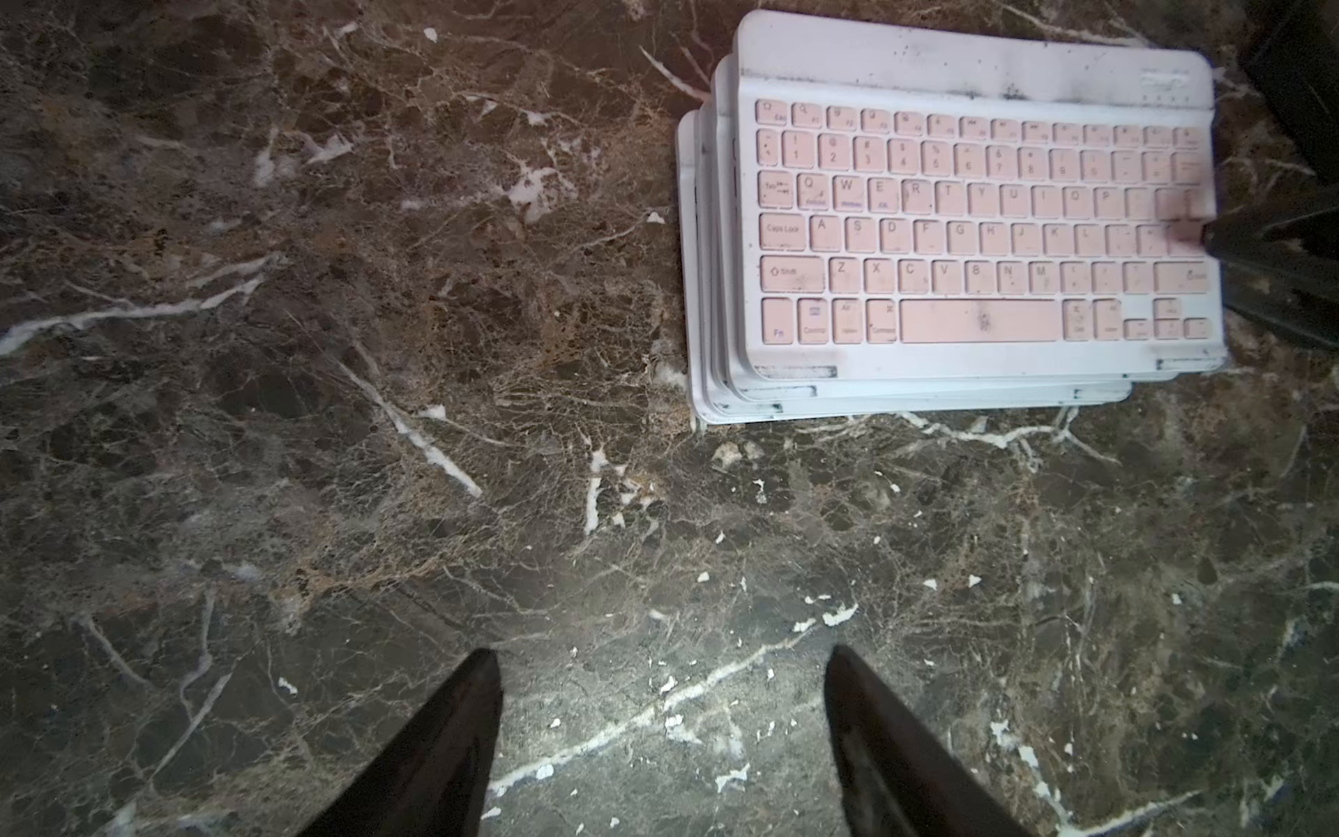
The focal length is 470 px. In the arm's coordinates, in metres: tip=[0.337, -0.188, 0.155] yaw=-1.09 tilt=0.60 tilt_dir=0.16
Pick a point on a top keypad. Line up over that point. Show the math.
Top keypad: pixel (978, 225)
Going straight down, the gripper lands at: (598, 544)
Offset right in the picture: about 0.180 m
Offset up in the picture: about 0.146 m
Picture right, in the arm's axes = (cos(yaw), sin(yaw)) = (cos(-1.09), sin(-1.09)) = (0.462, -0.887)
Picture up, in the arm's axes = (-sin(yaw), cos(yaw)) = (0.887, 0.462)
Move = offset right * picture right + offset up * picture up = 0.180 * (0.462, -0.887) + 0.146 * (0.887, 0.462) = (0.213, -0.092) m
Target = tip + move = (0.337, -0.188) + (0.213, -0.092) = (0.550, -0.280) m
Distance to move = sqrt(0.213^2 + (-0.092)^2) = 0.232 m
Lined up to begin with (within 0.02 m)? 0.232 >= 0.02, so no
